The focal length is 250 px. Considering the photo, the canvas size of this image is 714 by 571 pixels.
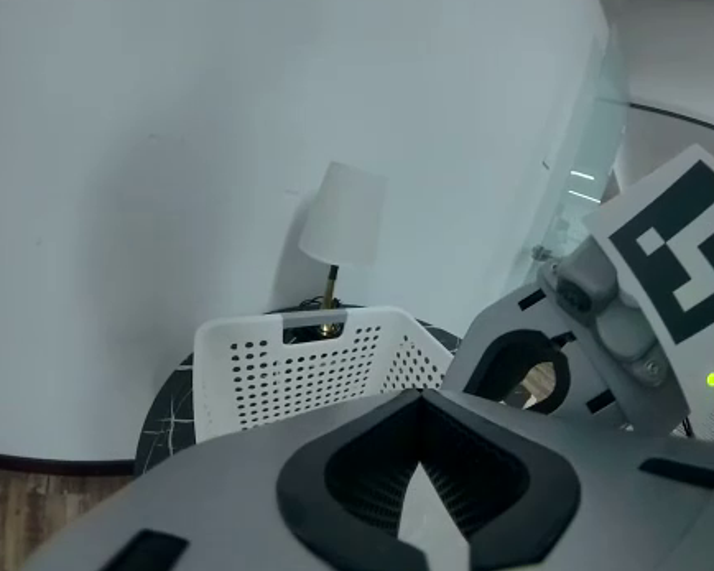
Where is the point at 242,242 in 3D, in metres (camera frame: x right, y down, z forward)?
(-0.255, -0.091, 0.542)

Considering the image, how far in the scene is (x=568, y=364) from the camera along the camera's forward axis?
9.0 cm

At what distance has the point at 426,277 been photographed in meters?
0.84

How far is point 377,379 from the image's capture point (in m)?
0.39

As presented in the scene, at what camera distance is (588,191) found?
38.80 inches

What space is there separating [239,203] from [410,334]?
1.425ft

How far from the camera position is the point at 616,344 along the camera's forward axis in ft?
0.22

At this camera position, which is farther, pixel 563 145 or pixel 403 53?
pixel 563 145

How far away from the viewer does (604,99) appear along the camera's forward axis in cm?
71.5

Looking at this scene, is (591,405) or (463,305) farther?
(463,305)

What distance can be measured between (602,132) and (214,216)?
1.86 meters

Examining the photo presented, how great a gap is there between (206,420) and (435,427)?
164 millimetres

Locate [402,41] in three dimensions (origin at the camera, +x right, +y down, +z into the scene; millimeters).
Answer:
(73, -572, 424)

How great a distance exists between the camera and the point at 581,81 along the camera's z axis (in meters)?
0.65

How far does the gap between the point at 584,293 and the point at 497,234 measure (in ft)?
3.22

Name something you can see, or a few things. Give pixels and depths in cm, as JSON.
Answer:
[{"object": "basket", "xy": [287, 364], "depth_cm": 30.3}]

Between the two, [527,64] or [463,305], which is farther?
[463,305]

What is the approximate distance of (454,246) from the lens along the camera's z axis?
32.52 inches
